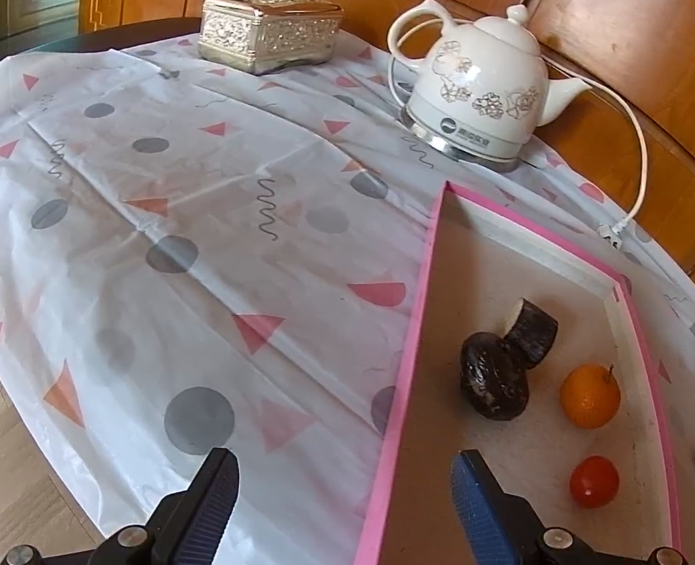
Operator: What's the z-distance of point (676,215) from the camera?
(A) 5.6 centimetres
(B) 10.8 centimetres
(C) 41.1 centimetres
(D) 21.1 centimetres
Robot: C
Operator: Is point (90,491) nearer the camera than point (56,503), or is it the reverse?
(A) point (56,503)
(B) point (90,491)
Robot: B
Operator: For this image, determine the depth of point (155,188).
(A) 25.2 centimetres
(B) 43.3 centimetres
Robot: A
